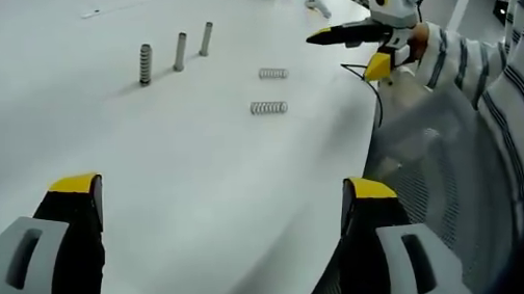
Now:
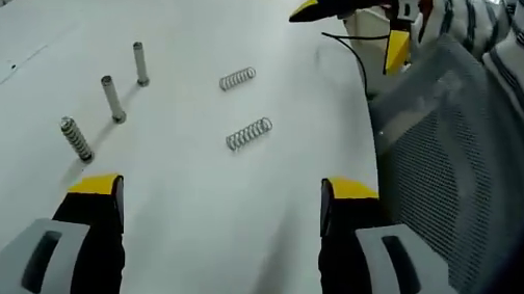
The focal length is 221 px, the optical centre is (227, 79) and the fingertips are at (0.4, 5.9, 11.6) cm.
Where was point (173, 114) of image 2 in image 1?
[218, 80]
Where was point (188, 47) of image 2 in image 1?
[244, 44]
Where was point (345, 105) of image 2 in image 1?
[349, 118]
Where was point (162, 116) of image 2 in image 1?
[210, 79]
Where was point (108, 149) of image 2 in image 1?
[163, 85]
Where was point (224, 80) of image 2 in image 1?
[263, 71]
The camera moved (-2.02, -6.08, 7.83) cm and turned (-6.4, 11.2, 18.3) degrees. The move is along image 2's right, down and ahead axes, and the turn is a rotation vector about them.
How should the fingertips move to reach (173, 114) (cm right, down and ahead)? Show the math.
In image 1: (218, 80)
Lens distortion: small
Corrected for the turn = (218, 80) rotated by (6.4, -11.2, -18.3) degrees = (171, 65)
Disparity in y = 65 - 114 = -49 px
Pixels from centre = 65 - 79 = -14 px
Depth = (focal length * move down - pixels from centre * move ahead) / disparity = (221 * (-6.08) - (-14) * 7.83) / (-49) = (-1343.68 - (-109.62)) / (-49) = -1234.06 / (-49) = 25.2 cm
Right of the camera: about -6.4 cm
Down from the camera: about 4.2 cm
Offset = (right, down, depth) - fingertips = (-6.4, 4.2, 25.2) - (0.4, 5.9, 11.6) = (-6.8, -1.7, 13.6) cm
If I closed now, would that point be between the fingertips? no
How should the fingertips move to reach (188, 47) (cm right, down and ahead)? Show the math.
In image 1: (244, 44)
Lens distortion: small
Corrected for the turn = (244, 44) rotated by (6.4, -11.2, -18.3) degrees = (185, 21)
Disparity in y = 21 - 47 = -26 px
Pixels from centre = 21 - 79 = -58 px
Depth = (focal length * move down - pixels from centre * move ahead) / disparity = (221 * (-6.08) - (-58) * 7.83) / (-26) = (-1343.68 - (-454.14)) / (-26) = -889.54 / (-26) = 34.2 cm
Right of the camera: about -6.1 cm
Down from the camera: about -5.1 cm
Offset = (right, down, depth) - fingertips = (-6.1, -5.1, 34.2) - (0.4, 5.9, 11.6) = (-6.5, -11.0, 22.6) cm
If I closed now, would that point be between the fingertips? no
